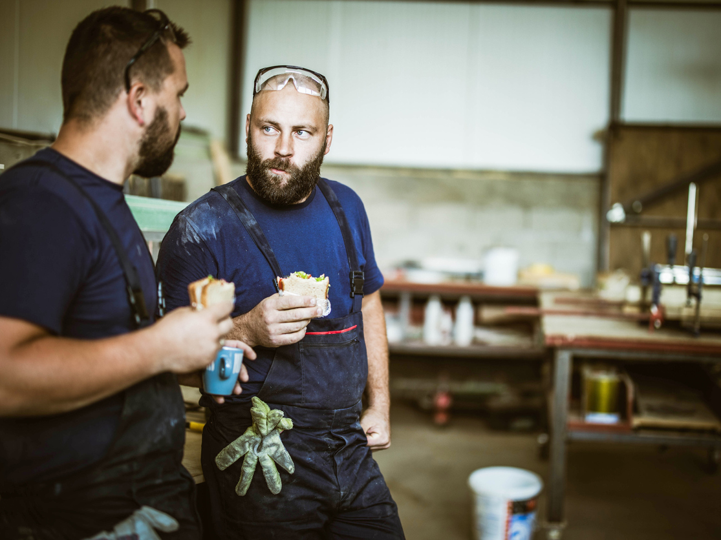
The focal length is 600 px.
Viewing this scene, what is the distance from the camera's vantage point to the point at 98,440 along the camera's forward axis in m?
1.16

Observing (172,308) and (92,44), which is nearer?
(92,44)

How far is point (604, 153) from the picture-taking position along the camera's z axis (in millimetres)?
5815

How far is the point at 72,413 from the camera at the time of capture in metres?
1.14

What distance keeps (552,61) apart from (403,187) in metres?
1.89

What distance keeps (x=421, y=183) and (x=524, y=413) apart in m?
2.42

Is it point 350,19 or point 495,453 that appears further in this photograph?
point 350,19

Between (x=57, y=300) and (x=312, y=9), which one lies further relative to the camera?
(x=312, y=9)

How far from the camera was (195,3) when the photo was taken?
548 centimetres

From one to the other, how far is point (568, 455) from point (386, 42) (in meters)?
4.18

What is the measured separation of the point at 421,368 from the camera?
20.0ft

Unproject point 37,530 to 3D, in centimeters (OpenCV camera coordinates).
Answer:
(-63, 51, 116)

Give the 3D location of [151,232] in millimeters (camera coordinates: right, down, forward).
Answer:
(-835, -151, 2374)

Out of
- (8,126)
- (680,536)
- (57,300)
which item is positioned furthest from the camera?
(680,536)

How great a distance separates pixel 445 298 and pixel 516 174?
4.64 ft

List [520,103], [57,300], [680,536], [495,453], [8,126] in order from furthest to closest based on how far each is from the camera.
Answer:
[520,103] > [495,453] > [680,536] > [8,126] > [57,300]

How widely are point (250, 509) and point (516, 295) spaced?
160 inches

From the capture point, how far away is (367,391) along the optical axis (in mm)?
2143

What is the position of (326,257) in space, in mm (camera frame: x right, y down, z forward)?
(-109, -40, 1895)

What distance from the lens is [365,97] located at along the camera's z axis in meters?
6.03

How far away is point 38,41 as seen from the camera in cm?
300

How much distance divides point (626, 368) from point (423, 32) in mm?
3676

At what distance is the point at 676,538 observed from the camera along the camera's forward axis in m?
3.45
